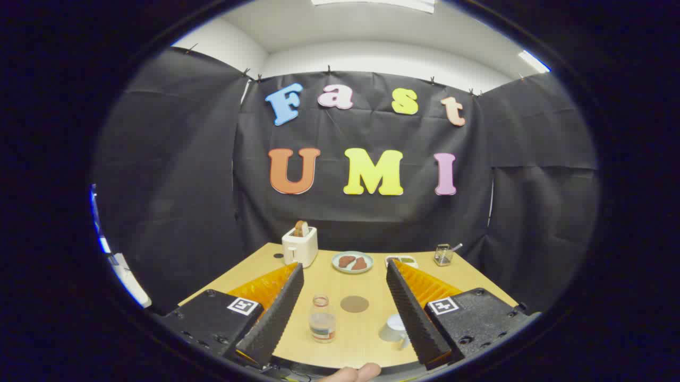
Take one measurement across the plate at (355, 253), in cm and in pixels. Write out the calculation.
True size: about 19.6 cm
Edge pixels: (331, 262), (373, 262)
Size in the image = 373 - 331 = 42 px
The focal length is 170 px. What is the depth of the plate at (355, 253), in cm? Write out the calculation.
Distance from the camera = focal length * true size / size in the image = 170 * 19.6 / 42 = 79.3 cm
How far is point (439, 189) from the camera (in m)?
0.950
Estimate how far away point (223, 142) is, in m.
0.820
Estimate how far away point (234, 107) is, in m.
0.824
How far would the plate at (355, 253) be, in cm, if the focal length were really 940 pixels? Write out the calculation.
Distance from the camera = focal length * true size / size in the image = 940 * 19.6 / 42 = 438.7 cm
